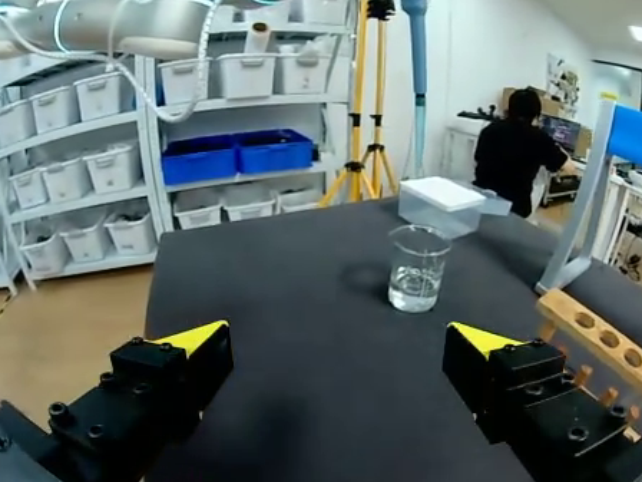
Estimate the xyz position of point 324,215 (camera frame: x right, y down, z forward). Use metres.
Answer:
(0.007, -0.047, 0.565)

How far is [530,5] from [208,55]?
149.95 inches

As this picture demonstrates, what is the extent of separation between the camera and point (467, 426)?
0.192m

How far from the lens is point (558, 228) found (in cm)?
175.4

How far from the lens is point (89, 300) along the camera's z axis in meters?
1.386

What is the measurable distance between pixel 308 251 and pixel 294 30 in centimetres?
146.5

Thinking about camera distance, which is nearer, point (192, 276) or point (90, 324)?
point (192, 276)

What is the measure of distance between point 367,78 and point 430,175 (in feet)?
3.824

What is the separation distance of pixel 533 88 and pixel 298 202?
328.1 cm

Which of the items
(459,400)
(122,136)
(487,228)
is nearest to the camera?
(459,400)

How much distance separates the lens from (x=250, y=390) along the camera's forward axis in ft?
0.781

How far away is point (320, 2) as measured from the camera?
1294 mm

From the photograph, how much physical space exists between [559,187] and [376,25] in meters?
2.635

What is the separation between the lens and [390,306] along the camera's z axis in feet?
1.109

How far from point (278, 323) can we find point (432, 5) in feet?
9.554

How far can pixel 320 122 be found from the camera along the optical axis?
2171 mm

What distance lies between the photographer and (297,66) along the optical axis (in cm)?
143.4

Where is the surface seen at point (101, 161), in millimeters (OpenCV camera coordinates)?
(-1193, -397, 1269)

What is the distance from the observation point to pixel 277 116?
2059 mm

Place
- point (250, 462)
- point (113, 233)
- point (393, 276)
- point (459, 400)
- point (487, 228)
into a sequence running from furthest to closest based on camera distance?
point (113, 233) > point (487, 228) > point (393, 276) > point (459, 400) > point (250, 462)

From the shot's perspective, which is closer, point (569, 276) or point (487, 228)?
point (569, 276)

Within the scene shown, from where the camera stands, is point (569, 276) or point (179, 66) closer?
point (569, 276)

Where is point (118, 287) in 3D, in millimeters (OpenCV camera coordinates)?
(-1237, 303, 1530)
